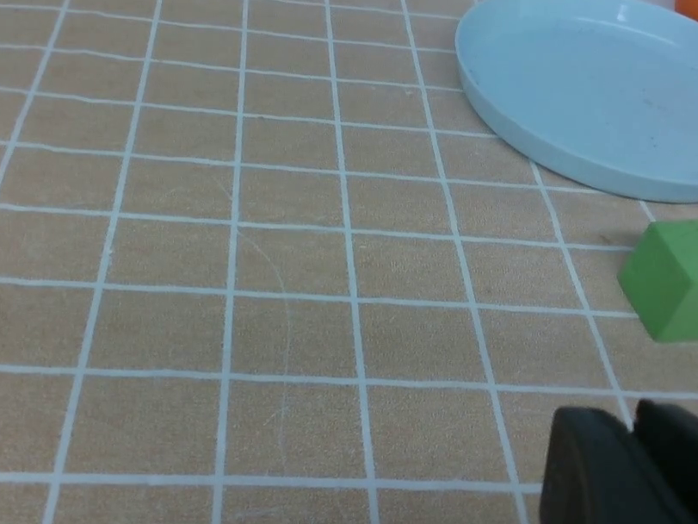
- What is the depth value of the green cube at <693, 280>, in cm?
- Approximately 29 cm
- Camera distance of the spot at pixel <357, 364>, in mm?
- Approximately 276 mm
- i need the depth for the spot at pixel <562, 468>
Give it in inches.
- Approximately 4 in
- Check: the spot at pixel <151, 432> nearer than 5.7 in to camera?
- No
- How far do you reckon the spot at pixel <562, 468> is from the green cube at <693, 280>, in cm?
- Approximately 21 cm
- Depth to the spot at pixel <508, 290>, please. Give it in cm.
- Approximately 32 cm
